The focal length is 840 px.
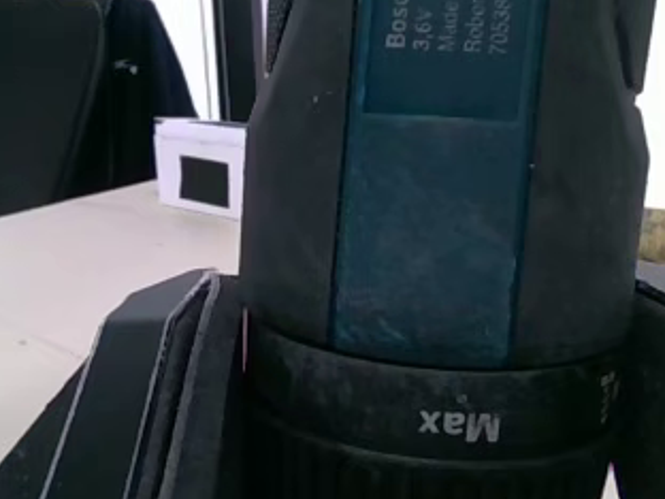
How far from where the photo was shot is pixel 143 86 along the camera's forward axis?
936 millimetres

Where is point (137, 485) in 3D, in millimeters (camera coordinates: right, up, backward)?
(-14, -17, -60)

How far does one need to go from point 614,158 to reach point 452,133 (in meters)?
0.014

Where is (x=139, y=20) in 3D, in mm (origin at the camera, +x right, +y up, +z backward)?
(-214, 254, -919)

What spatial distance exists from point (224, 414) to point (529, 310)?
2.8cm

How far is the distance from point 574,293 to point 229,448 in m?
0.033

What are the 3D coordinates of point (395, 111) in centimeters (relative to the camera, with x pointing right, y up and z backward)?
(0.5, 1.2, -7.1)

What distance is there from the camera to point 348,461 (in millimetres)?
75

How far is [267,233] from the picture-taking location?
0.255 ft

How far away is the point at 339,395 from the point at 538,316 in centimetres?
1.9

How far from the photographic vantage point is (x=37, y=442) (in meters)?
0.064

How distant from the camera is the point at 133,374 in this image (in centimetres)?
7.0

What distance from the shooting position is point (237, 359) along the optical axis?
0.079m

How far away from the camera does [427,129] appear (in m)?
0.071

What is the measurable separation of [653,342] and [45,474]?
5.5 cm

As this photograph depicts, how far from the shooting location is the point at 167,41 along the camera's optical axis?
0.926m

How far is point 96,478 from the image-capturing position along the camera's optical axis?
0.198 feet

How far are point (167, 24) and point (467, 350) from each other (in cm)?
93.6
